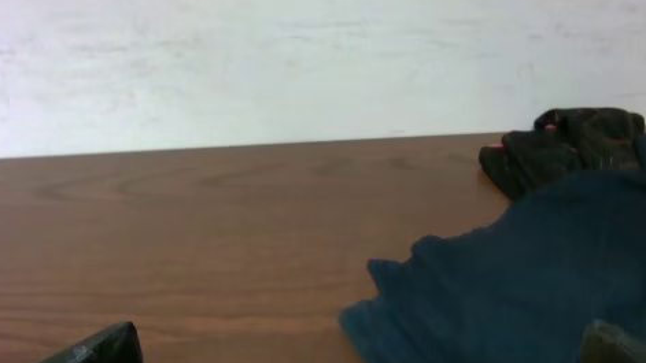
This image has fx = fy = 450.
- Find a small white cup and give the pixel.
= Not found.
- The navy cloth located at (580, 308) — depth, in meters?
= 0.305
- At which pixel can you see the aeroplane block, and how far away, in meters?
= No aeroplane block visible.
